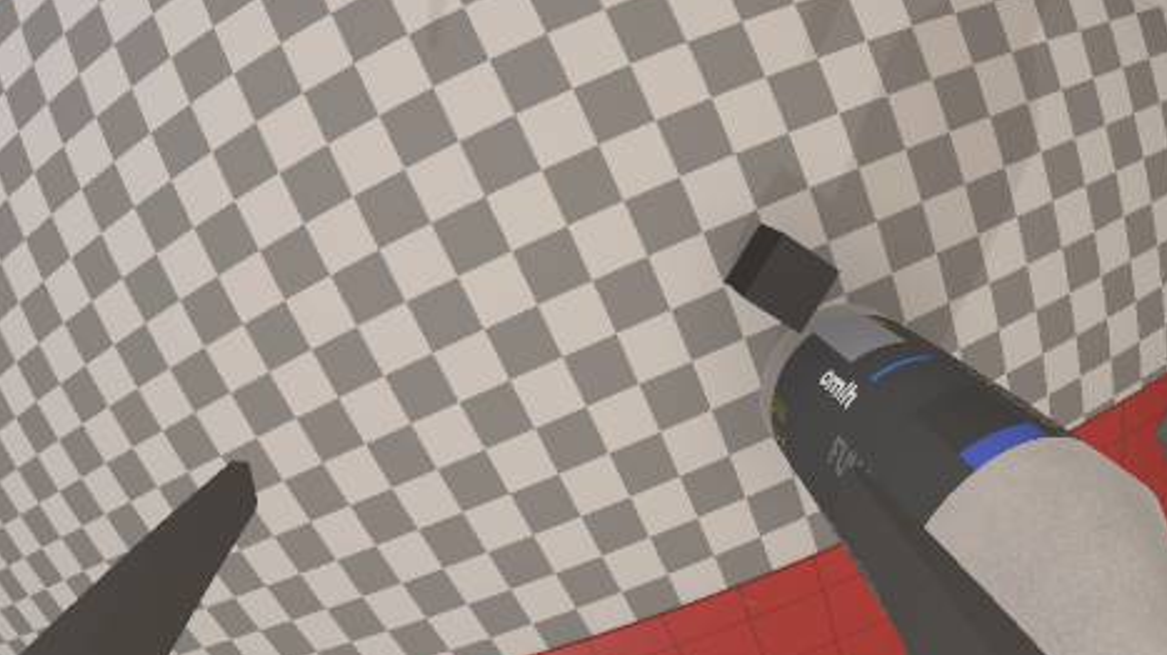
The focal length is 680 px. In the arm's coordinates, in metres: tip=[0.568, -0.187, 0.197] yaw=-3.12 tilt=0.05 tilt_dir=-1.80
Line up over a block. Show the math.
Block: at (780, 276)
Where the gripper would land: (552, 318)
Error right in the picture ~ 0.067 m
Error up in the picture ~ 0.021 m
Picture right, in the arm's axes = (cos(yaw), sin(yaw)) = (cos(-3.12), sin(-3.12)) = (-1.000, -0.022)
Picture up, in the arm's axes = (-sin(yaw), cos(yaw)) = (0.022, -1.000)
Move = error right * picture right + error up * picture up = 0.067 * (-1.000, -0.022) + 0.021 * (0.022, -1.000) = (-0.067, -0.022) m
Goal = tip + move = (0.568, -0.187) + (-0.067, -0.022) = (0.501, -0.209) m
Distance to move = sqrt((-0.067)**2 + (-0.022)**2) = 0.071 m
Lined up before the move (within 0.02 m)? 0.071 >= 0.02, so no
